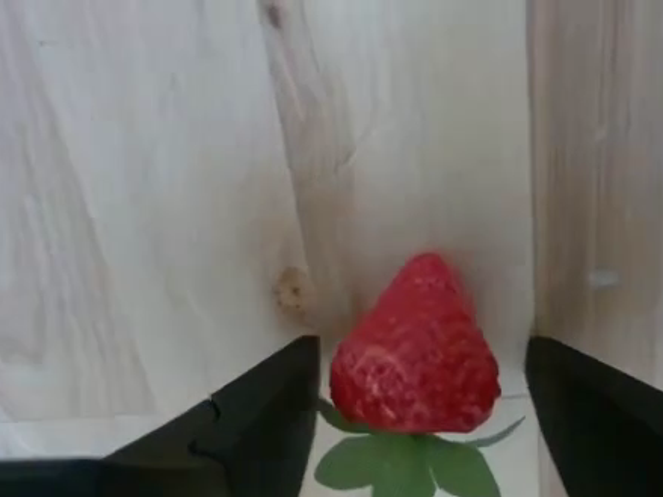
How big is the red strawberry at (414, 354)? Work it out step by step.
True span ≈ 2.9 cm
Endpoints: (367, 316), (488, 414)
Span in pixels = √((488 - 367)² + (414 - 316)²) = 156 px
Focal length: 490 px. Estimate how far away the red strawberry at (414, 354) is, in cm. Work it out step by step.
Depth = focal length × true span / span in pixels = 490 × 2.9 / 156 = 9.1 cm
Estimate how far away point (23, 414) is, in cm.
13.0
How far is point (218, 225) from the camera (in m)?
0.11
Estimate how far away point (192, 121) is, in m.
0.10
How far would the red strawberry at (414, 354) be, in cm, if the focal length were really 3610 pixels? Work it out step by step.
Depth = focal length × true span / span in pixels = 3610 × 2.9 / 156 = 67.1 cm
